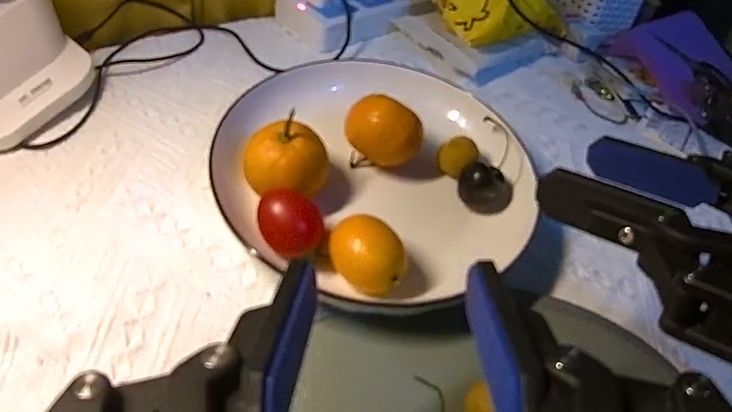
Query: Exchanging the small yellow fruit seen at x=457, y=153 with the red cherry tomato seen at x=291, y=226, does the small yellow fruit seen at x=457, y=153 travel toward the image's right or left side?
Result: left
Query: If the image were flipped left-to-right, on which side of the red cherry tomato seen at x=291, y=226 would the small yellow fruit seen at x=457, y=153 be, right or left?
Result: left
